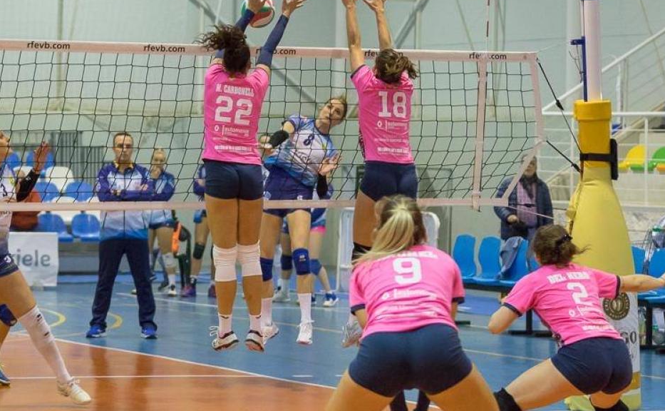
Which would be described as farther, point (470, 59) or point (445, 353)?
point (470, 59)

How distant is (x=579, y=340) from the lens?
23.9 feet

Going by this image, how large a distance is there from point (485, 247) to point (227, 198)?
8103mm

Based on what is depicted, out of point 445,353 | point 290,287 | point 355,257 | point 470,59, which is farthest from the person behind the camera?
point 290,287

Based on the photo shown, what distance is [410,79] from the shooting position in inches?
359

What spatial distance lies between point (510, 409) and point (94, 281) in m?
14.9

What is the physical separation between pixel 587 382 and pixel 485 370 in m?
4.99

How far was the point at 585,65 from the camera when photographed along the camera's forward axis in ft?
33.5

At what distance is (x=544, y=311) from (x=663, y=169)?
1115 cm

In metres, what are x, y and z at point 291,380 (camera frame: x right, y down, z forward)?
(-0.36, 1.51, 11.41)

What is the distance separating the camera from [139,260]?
46.8ft

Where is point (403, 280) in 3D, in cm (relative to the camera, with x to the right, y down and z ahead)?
(32, 34, 591)

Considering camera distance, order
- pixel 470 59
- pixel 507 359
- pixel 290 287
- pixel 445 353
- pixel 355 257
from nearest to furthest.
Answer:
pixel 445 353 < pixel 355 257 < pixel 470 59 < pixel 507 359 < pixel 290 287

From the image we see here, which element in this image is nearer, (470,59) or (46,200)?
(470,59)

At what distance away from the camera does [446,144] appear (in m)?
22.8

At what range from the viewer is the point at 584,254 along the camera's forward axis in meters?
9.94

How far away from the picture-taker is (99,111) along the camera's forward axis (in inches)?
916

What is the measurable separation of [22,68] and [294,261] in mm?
11596

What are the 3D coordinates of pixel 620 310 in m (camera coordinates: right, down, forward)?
(2.21, 0.80, 10.18)

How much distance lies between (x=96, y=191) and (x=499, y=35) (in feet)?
37.9

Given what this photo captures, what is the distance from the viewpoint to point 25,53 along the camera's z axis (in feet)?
71.7

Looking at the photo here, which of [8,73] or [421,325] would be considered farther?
[8,73]

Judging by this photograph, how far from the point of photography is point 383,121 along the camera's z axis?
8.86m
